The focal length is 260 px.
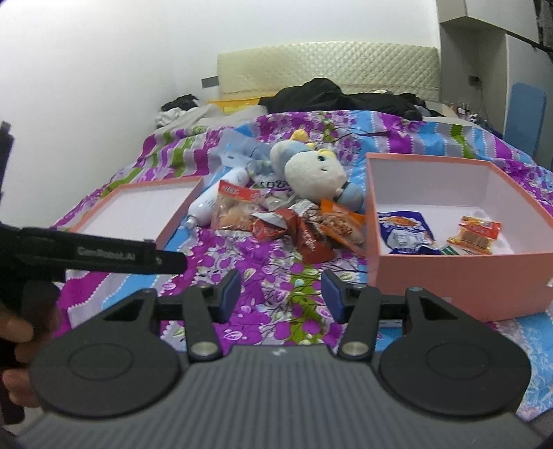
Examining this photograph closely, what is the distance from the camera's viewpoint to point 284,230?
481 millimetres

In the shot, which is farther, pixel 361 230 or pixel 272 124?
pixel 272 124

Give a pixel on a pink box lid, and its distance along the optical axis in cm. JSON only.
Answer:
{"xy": [145, 210], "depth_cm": 61.7}

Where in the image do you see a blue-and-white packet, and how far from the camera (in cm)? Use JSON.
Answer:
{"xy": [404, 231], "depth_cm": 41.2}

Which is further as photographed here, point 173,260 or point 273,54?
point 273,54

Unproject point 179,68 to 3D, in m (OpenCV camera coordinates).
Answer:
(-0.955, -1.366, 2.004)

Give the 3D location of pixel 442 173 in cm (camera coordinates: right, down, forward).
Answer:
(35.8, -8.8, 48.0)

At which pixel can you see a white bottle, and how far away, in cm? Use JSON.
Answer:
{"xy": [212, 199], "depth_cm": 54.5}

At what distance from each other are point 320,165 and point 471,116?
1.98 m

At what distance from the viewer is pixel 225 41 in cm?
182.4

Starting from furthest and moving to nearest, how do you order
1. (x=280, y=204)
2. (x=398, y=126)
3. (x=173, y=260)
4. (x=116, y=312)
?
(x=398, y=126), (x=280, y=204), (x=173, y=260), (x=116, y=312)

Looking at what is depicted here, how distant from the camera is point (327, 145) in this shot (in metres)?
0.69

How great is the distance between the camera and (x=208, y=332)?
6.4cm

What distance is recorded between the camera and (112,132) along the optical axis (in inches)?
54.00

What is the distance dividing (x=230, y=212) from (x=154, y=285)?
0.23 meters

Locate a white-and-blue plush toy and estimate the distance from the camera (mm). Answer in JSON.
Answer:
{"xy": [314, 169], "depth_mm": 498}

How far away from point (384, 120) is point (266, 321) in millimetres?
714

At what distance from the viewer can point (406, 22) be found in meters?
1.45

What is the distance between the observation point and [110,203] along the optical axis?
0.68 metres

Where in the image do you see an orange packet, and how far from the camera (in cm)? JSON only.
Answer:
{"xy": [475, 233], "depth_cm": 40.0}

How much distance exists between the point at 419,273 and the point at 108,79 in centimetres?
188.5

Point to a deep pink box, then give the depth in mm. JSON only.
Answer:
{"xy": [429, 272], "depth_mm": 222}

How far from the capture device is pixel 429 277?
0.738 ft
